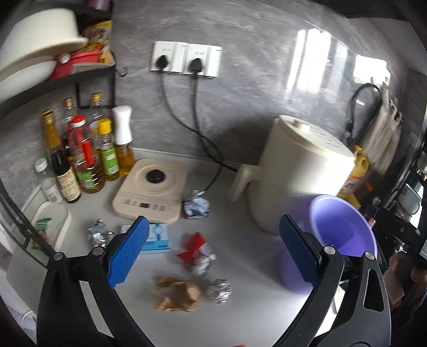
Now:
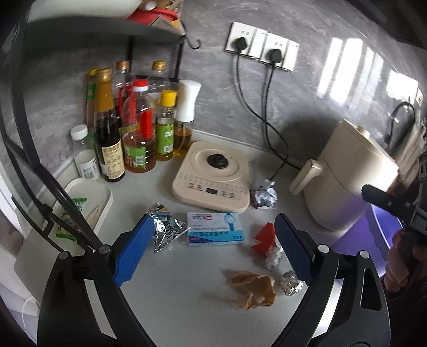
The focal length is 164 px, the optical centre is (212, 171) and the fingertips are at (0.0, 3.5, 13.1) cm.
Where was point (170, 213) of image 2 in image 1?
[105, 226]
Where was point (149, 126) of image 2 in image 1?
[91, 154]
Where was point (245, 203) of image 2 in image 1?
[175, 214]
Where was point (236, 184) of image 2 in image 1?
[168, 197]
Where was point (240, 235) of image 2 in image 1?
[166, 244]
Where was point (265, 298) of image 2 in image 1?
[186, 303]
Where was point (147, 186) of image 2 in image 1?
[98, 204]
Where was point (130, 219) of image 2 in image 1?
[83, 232]
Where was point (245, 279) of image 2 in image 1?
[169, 284]
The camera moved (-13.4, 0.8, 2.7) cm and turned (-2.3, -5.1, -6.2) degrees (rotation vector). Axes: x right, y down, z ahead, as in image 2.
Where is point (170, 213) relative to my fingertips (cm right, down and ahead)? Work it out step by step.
Match in image 1: (105, 226)
Lens distortion: too large to triangulate
Depth ≈ 26.4 cm
Right of the camera ≈ -7.1 cm
Down from the camera ≈ 7.1 cm
From the fingertips = (right, down, depth) − fingertips = (-7.1, 7.1, 26.4) − (0.0, 3.5, 13.1) = (-7.1, 3.6, 13.3) cm
Would closing now pinch that exact spot? no
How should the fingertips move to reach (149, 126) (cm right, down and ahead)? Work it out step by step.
Match in image 1: (91, 154)
Lens distortion: too large to triangulate
Depth ≈ 31.8 cm
Right of the camera ≈ -13.2 cm
Down from the camera ≈ -9.3 cm
From the fingertips = (right, down, depth) − fingertips = (-13.2, -9.3, 31.8) − (0.0, 3.5, 13.1) = (-13.2, -12.8, 18.7) cm
Would closing now pinch that exact spot? no
